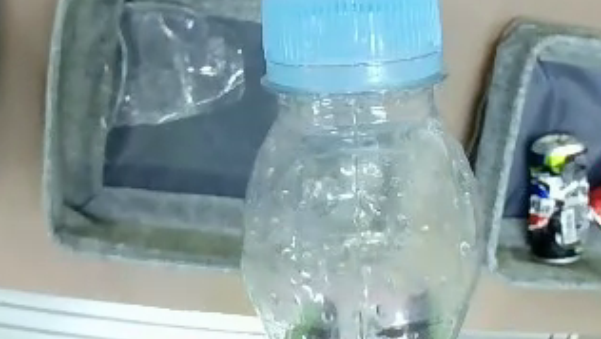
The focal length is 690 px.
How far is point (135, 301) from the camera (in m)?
0.622
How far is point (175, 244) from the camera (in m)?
0.563
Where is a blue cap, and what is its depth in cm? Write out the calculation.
Location: (354, 37)
Edge pixels: (263, 42), (441, 31)
Span in pixels = sqrt((441 - 263)^2 + (42 - 31)^2) = 178 px
Real span: about 2.9 cm
Depth = focal length * real span / span in pixels = 690 * 2.9 / 178 = 11.2 cm
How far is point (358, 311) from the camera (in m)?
0.103
